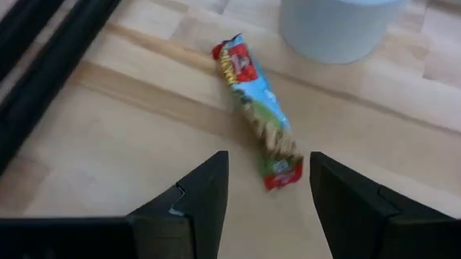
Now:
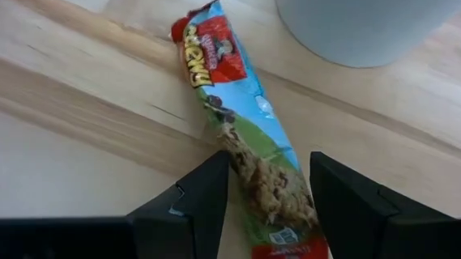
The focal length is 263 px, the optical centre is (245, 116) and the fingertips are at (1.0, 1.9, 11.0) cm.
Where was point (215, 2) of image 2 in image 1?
[238, 35]
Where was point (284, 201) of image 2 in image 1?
[280, 145]
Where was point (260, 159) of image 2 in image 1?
[267, 123]
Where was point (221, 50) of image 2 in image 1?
[243, 63]
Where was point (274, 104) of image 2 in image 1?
[276, 93]
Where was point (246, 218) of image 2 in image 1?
[261, 159]
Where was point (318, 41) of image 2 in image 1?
[306, 49]
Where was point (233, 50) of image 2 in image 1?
[250, 62]
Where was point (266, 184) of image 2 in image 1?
[270, 137]
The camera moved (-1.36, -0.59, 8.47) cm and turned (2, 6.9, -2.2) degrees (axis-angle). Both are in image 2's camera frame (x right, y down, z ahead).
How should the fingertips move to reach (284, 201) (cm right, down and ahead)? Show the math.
In image 1: (280, 145)
Lens distortion: small
Corrected for the turn = (280, 145) rotated by (-2, -6.9, 2.2) degrees = (247, 155)
Parallax in y = 155 - 201 = -46 px
Pixels from centre = 155 - 116 = 39 px
Depth = (focal length * move down - pixels from centre * move ahead) / parallax = (263 * (-0.59) - 39 * 8.47) / (-46) = (-155.17 - 330.33) / (-46) = -485.5 / (-46) = 10.6 cm
Right of the camera = (x - centre x) * depth / focal length = (284 - 245) * 10.6 / 263 = 1.6 cm
Down from the camera = (y - centre y) * depth / focal length = (201 - 116) * 10.6 / 263 = 3.4 cm
Offset = (right, down, depth) - fingertips = (1.6, 3.4, 10.6) - (1.0, 1.9, 11.0) = (0.6, 1.5, -0.4) cm
If I closed now, would that point be between the fingertips? maybe
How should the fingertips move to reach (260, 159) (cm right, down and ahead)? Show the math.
In image 1: (267, 123)
Lens distortion: small
Corrected for the turn = (267, 123) rotated by (-2, -6.9, 2.2) degrees = (235, 132)
Parallax in y = 132 - 159 = -27 px
Pixels from centre = 132 - 116 = 16 px
Depth = (focal length * move down - pixels from centre * move ahead) / parallax = (263 * (-0.59) - 16 * 8.47) / (-27) = (-155.17 - 135.52) / (-27) = -290.69 / (-27) = 10.8 cm
Right of the camera = (x - centre x) * depth / focal length = (260 - 245) * 10.8 / 263 = 0.6 cm
Down from the camera = (y - centre y) * depth / focal length = (159 - 116) * 10.8 / 263 = 1.8 cm
Offset = (right, down, depth) - fingertips = (0.6, 1.8, 10.8) - (1.0, 1.9, 11.0) = (-0.4, -0.1, -0.2) cm
If I closed now, would that point be between the fingertips? yes
